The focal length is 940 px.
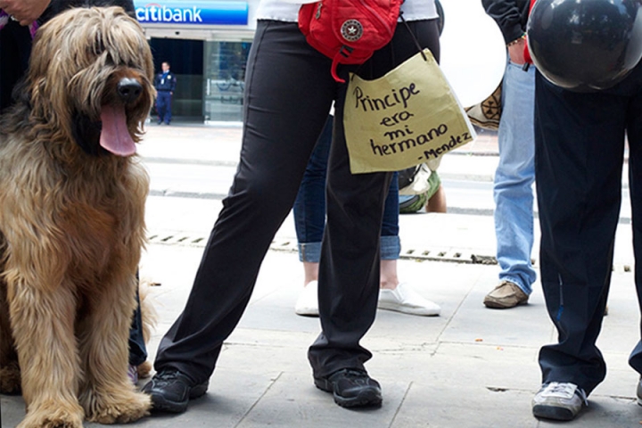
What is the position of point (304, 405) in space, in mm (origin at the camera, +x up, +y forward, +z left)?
(-676, 3322, 58)

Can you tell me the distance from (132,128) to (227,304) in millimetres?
683

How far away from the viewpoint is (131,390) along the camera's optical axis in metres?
3.22

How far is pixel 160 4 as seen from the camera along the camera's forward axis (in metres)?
28.7

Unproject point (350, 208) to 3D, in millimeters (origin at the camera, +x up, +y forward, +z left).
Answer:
(21, 3379, -107)

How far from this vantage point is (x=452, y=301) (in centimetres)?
521

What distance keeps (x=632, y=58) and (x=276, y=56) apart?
3.82ft

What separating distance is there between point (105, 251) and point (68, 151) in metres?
0.35

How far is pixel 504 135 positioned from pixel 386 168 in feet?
6.90

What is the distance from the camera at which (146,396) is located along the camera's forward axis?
316 centimetres

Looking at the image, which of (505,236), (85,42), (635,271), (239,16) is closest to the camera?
(85,42)

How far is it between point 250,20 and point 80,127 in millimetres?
26232

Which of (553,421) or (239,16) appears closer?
(553,421)

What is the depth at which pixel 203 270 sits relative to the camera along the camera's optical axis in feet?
10.6

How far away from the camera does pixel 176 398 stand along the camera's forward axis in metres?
3.17

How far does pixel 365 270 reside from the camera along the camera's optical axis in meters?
3.45

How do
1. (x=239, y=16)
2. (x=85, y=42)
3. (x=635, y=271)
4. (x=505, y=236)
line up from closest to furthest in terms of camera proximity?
(x=85, y=42), (x=635, y=271), (x=505, y=236), (x=239, y=16)

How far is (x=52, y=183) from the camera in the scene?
2975 millimetres

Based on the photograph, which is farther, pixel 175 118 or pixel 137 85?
pixel 175 118

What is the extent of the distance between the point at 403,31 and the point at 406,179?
386cm

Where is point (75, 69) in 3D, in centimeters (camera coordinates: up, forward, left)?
(44, 288, 75)

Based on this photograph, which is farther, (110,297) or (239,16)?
(239,16)

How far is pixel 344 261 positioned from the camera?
3438mm
